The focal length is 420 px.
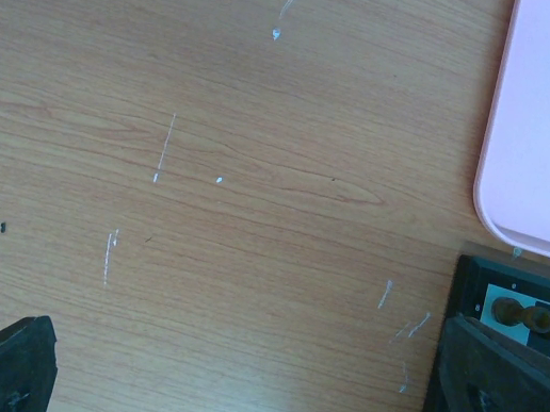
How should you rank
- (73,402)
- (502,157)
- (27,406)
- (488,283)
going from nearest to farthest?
(27,406) → (73,402) → (488,283) → (502,157)

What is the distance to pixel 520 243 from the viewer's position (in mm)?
275

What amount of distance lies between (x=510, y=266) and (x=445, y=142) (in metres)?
0.093

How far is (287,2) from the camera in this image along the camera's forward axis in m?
0.280

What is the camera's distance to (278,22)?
27.8cm

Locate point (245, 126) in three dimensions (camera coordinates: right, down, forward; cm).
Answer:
(-1.9, -5.2, 26.8)

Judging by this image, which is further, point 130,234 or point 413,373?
point 413,373

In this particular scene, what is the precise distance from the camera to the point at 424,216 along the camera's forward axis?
0.282 metres

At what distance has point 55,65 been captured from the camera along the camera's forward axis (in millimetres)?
252

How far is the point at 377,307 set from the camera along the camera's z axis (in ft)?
0.891

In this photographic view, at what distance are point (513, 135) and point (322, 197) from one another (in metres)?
0.141

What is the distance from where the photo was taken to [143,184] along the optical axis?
255 mm

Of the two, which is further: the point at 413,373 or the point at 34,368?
the point at 413,373

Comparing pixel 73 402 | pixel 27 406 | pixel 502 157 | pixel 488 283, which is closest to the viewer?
pixel 27 406

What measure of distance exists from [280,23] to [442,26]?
116mm

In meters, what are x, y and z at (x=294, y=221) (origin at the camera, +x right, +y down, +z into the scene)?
(0.012, 0.010, 0.268)

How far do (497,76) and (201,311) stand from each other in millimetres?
258

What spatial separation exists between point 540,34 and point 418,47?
0.092 m

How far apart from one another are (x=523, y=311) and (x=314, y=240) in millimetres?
123

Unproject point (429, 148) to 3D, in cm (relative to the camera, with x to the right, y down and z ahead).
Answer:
(10.3, -3.9, 28.7)

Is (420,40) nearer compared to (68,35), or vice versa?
(68,35)

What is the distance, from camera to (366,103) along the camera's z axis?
282mm

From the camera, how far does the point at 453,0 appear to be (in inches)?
11.79
